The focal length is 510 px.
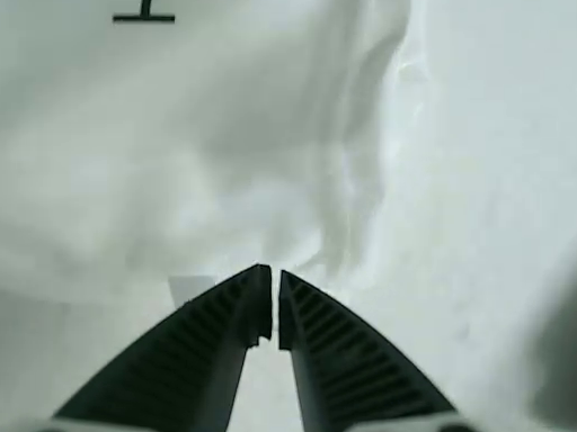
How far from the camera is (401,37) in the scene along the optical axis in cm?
18.1

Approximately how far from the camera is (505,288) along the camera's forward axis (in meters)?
0.194

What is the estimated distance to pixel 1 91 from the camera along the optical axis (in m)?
0.177

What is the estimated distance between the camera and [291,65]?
0.181 m

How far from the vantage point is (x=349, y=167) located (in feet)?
0.610

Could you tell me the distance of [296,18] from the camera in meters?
0.179

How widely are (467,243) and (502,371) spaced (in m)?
0.053

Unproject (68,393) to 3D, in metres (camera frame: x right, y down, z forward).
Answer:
(-0.082, 0.066, 0.194)

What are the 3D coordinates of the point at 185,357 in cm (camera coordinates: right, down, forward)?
(-2.0, 2.7, 9.9)

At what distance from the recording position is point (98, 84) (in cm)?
17.8

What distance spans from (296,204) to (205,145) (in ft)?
0.129

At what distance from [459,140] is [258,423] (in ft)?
0.432

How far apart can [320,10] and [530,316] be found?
5.49 inches

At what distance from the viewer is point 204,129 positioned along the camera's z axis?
0.182m

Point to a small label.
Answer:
(192, 288)
